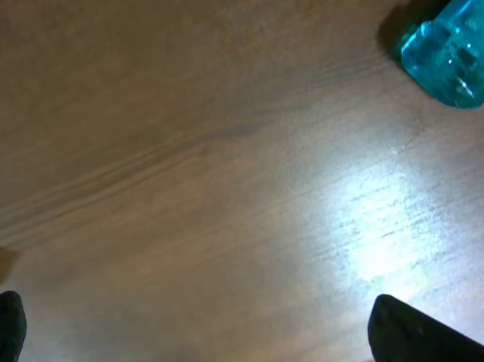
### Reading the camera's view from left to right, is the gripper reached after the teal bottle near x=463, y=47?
no

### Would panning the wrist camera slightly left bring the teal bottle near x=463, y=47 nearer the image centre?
no

